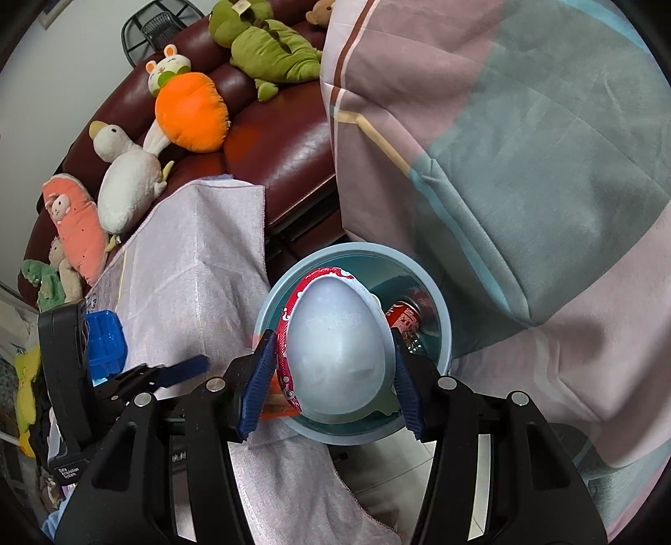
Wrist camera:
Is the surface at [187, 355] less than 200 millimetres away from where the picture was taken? No
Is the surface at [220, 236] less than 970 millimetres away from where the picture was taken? Yes
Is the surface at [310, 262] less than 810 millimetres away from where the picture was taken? Yes
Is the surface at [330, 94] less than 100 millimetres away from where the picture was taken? No
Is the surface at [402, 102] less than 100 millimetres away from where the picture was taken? No
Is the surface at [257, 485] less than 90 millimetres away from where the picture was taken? No
